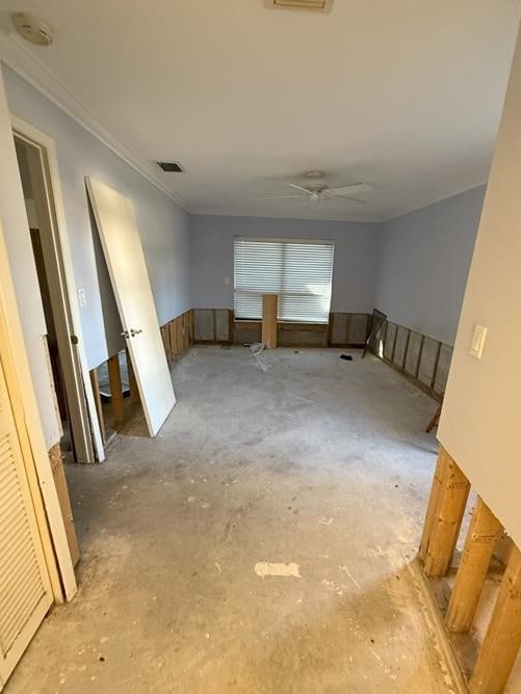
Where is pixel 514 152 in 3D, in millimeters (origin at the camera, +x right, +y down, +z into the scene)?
(852, -649, 1142)

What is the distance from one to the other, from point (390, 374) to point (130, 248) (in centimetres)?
385

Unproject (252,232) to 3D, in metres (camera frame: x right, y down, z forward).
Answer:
(-0.13, -2.05, 6.27)

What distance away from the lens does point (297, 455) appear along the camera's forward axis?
8.98ft

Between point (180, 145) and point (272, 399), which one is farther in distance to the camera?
point (272, 399)

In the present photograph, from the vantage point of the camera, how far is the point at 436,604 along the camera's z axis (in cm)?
146

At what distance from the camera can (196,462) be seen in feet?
8.55

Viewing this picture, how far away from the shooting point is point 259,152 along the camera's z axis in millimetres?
2974

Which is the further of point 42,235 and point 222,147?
point 222,147

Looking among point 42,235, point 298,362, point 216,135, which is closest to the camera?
point 42,235

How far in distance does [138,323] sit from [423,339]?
11.5 ft

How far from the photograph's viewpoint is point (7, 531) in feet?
4.03

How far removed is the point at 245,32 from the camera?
1.54m

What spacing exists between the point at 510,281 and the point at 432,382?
3336mm

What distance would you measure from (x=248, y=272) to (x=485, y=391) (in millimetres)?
5581

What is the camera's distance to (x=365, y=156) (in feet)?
9.72

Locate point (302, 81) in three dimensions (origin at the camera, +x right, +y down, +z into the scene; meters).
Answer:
(0.23, -1.41, 1.89)

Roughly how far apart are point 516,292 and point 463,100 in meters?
1.57

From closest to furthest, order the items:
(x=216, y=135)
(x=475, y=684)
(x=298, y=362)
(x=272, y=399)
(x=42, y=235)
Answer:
(x=475, y=684) → (x=42, y=235) → (x=216, y=135) → (x=272, y=399) → (x=298, y=362)

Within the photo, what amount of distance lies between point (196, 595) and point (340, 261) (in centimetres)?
584

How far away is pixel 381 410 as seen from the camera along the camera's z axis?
3.66 metres

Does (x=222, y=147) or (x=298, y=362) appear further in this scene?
(x=298, y=362)

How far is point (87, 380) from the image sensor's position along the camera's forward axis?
2.47 metres
